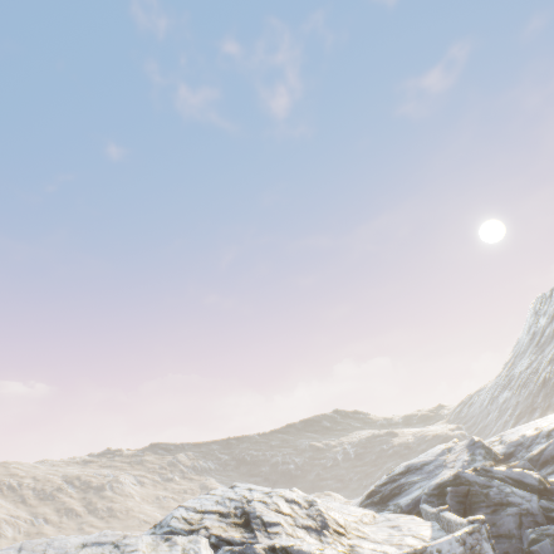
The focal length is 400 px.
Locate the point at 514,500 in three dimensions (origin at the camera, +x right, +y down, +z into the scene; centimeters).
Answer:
(1384, 1327, 2248)

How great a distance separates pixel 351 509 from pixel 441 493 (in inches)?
262

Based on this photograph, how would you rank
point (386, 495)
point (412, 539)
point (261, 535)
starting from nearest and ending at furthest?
point (261, 535) < point (412, 539) < point (386, 495)

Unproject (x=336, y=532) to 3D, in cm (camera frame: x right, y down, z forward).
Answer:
(308, 1354, 1987)

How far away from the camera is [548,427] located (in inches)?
1330

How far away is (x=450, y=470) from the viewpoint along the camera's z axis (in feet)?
97.2

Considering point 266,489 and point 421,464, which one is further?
point 421,464

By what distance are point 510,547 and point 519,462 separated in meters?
11.2

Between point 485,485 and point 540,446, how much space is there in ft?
36.4

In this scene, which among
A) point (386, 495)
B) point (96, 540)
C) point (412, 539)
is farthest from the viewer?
point (386, 495)

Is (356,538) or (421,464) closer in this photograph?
(356,538)

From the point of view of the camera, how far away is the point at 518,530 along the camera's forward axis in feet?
69.9

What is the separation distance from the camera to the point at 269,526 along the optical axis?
19048 millimetres

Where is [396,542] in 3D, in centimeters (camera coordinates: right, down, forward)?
(609, 1374, 1941)

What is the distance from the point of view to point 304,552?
48.0 feet

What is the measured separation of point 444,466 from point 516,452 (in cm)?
751

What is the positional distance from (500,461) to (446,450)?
14.5 feet

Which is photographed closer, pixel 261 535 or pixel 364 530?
pixel 261 535

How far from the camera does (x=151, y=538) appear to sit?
50.9 ft

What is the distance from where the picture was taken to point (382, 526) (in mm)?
22847

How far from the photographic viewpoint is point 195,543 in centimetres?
1505

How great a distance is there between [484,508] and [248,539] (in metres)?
15.1

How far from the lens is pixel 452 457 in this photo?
31.5m
